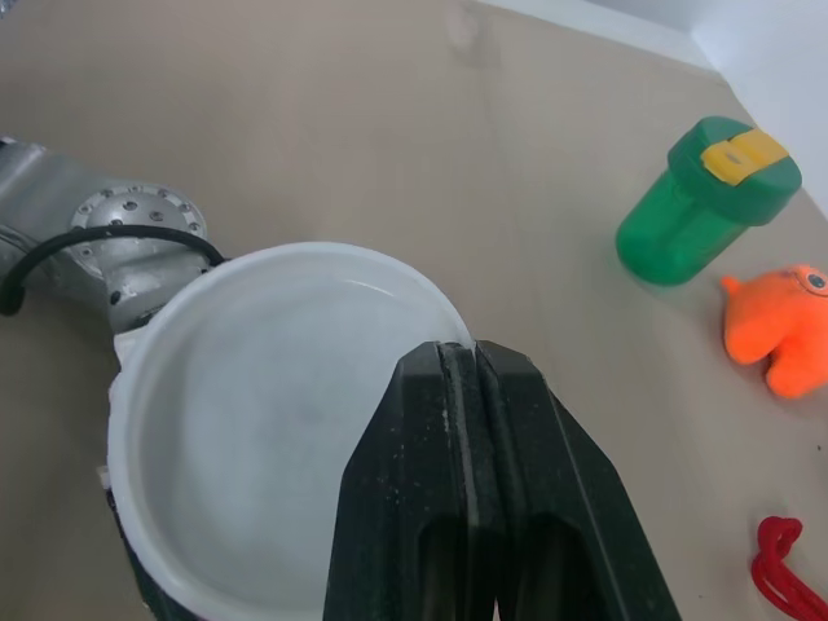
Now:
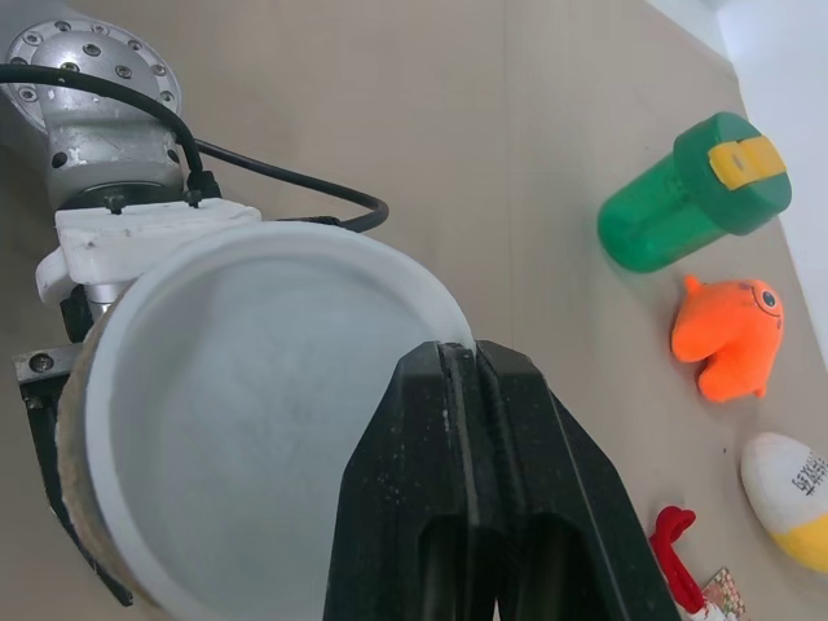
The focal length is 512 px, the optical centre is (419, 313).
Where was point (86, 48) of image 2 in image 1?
[125, 205]
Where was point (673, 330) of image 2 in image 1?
[724, 334]
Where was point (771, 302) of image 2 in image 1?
[820, 283]
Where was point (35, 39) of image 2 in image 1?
[87, 209]
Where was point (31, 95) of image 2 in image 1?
[88, 252]
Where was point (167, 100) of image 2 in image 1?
[194, 229]
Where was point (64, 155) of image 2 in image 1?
[118, 293]
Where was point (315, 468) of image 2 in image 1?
hidden
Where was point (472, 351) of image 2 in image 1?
on the gripper
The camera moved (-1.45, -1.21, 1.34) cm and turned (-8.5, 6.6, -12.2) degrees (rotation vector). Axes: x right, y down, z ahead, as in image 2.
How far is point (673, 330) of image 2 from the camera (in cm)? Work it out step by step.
Match in image 1: (724, 334)
Lens distortion: small
With the camera's turn undone = (724, 334) rotated by (8.5, -6.6, 12.2) degrees = (646, 314)
Parallax in x = 646 - 673 = -27 px
Pixels from centre = 646 - 419 = 227 px
Depth = (focal length · move right - pixels from centre · move ahead) / parallax = (512 · (-1.45) - 227 · 1.34) / (-27) = (-742.4 - 304.18) / (-27) = -1046.58 / (-27) = 38.8 cm
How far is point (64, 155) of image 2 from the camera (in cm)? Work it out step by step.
Match in image 1: (118, 293)
Lens distortion: small
With the camera's turn undone = (118, 293) rotated by (8.5, -6.6, 12.2) degrees = (44, 134)
Parallax in y = 134 - 155 = -21 px
Pixels from centre = 134 - 313 = -179 px
Depth = (focal length · move down - pixels from centre · move ahead) / parallax = (512 · (-1.21) - (-179) · 1.34) / (-21) = (-619.52 - (-239.86)) / (-21) = -379.66 / (-21) = 18.1 cm
